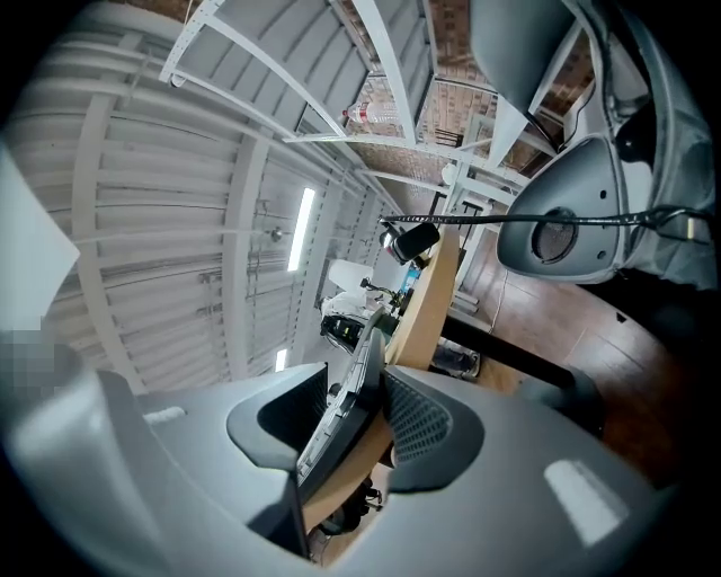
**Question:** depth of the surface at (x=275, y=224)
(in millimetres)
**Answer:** 2574mm from the camera.

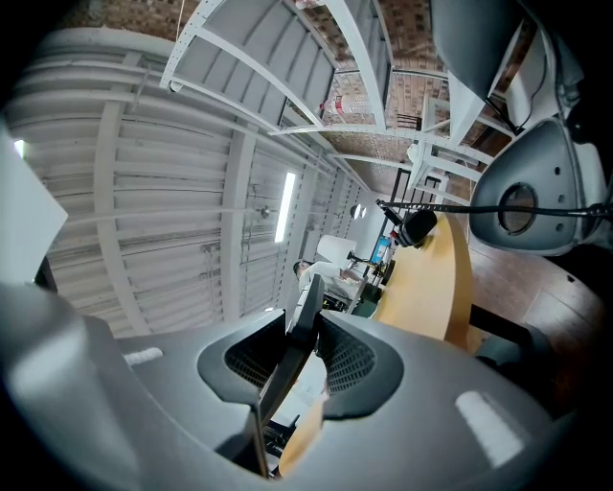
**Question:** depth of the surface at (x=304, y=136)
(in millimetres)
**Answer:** 2667mm from the camera.

